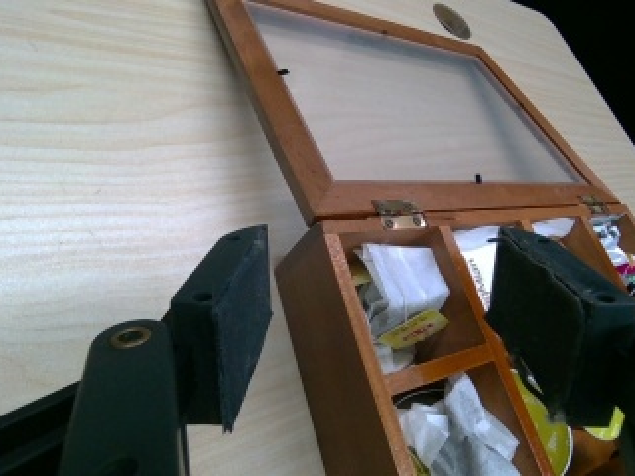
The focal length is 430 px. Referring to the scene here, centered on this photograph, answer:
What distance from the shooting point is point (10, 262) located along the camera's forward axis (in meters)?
0.163

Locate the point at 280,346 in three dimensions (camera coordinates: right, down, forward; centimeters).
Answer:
(-1.6, 4.8, 19.2)

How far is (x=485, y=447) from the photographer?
15.2 cm

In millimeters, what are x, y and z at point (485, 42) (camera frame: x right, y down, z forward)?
(178, -208, 445)

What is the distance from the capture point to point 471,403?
0.167 meters

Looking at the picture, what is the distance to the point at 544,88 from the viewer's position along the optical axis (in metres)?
0.463

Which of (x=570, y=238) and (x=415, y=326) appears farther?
(x=570, y=238)

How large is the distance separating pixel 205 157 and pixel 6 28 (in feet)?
0.338

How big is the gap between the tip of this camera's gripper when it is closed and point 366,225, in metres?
0.067

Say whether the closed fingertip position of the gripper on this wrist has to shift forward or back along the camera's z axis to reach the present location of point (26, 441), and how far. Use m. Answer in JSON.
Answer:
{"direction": "back", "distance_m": 0.052}

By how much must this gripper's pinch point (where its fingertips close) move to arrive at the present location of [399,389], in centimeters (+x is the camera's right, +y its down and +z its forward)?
(1.1, 4.5, 3.5)

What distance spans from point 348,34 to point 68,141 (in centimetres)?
20.4

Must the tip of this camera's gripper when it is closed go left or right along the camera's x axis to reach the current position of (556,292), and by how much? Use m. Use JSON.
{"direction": "right", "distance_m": 0.026}

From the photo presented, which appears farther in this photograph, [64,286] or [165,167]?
[165,167]

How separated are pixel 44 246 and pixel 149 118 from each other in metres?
0.081

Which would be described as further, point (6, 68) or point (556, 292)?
point (6, 68)

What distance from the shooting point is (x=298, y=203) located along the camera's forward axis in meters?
0.181

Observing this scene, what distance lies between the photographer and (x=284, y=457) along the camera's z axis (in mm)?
172

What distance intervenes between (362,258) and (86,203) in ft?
0.384

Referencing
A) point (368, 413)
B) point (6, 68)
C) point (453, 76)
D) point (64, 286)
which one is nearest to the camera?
point (368, 413)

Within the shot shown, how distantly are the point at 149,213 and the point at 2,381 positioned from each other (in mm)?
80

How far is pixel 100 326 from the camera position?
0.166 metres

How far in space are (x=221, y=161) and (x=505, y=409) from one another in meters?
0.174

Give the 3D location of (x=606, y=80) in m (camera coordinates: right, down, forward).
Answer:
(0.501, -0.274, 0.710)

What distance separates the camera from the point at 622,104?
69.9 centimetres

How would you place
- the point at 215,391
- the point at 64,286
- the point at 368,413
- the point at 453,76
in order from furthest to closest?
the point at 453,76
the point at 64,286
the point at 368,413
the point at 215,391

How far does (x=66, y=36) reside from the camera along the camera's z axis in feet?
0.716
